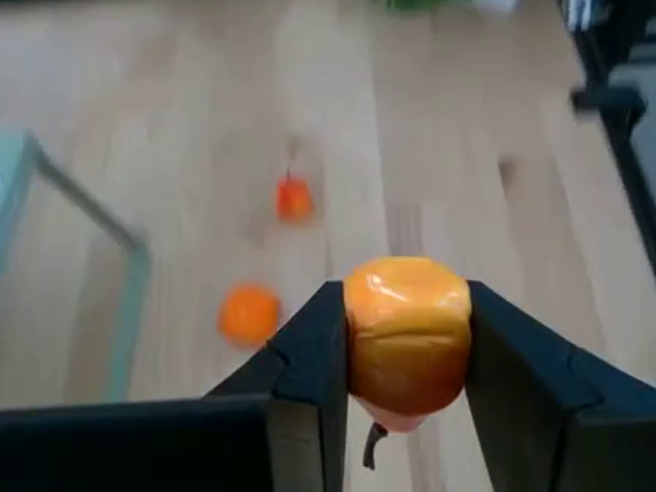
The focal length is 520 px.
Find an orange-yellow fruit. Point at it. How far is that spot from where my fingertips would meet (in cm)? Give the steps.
Where the fingertips would meet: pixel (405, 301), depth: about 11.0 cm
Orange-yellow fruit: pixel (403, 336), depth: about 9.1 cm
Ahead = object depth - fingertip depth = 9.1 - 11.0 = -1.9 cm
Right of the fingertips: about -0.2 cm
Down from the fingertips: about 0.3 cm
Total distance = sqrt(ahead^2 + right^2 + down^2) = sqrt((-1.9)^2 + (-0.2)^2 + 0.3^2) = 1.9 cm
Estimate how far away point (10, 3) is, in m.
0.552
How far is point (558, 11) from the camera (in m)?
0.494
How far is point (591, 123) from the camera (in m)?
0.432
